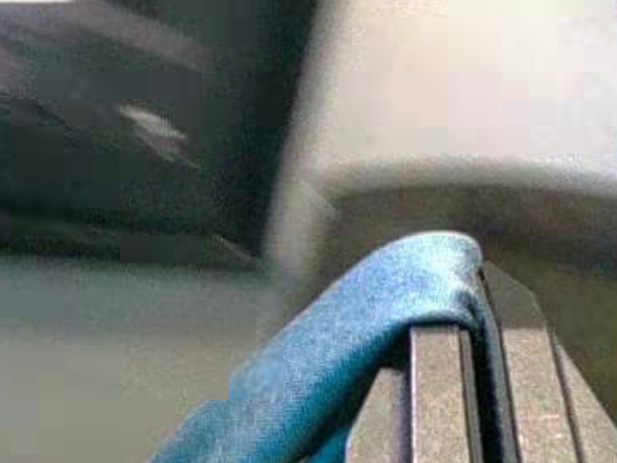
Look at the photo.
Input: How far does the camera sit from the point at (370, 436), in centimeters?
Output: roughly 7.5 cm
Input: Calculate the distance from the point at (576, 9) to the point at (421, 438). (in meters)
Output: roughly 0.526 m
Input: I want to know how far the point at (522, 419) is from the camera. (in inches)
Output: roughly 2.8 in
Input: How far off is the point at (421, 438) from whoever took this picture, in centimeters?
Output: roughly 7.1 cm
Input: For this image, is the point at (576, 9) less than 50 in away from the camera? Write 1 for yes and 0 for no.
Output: 1
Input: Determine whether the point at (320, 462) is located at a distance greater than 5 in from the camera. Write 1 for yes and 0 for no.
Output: 0
